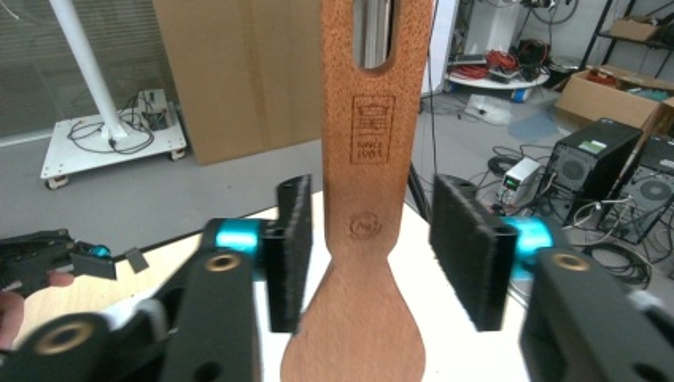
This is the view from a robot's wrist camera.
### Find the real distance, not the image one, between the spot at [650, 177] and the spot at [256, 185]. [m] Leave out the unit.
1.64

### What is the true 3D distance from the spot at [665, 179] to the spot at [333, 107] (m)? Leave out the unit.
1.66

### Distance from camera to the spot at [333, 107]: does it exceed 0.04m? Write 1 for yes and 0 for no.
1

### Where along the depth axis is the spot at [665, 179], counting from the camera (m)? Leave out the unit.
1.24

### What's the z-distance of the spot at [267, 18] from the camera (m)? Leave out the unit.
1.61

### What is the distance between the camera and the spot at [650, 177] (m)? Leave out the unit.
1.27

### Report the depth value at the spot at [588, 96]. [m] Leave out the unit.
2.11

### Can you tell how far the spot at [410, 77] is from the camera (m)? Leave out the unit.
0.08

